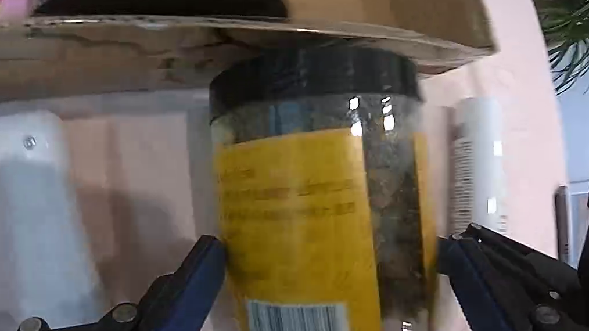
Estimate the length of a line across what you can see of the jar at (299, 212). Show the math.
Actual size ~ 6.9 cm
Edge pixels: (218, 221), (427, 200)
Size in the image = sqrt((427 - 218)**2 + (221 - 200)**2) = 210 px
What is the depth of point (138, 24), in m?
0.07
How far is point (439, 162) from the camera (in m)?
0.28
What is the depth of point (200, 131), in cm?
15.6
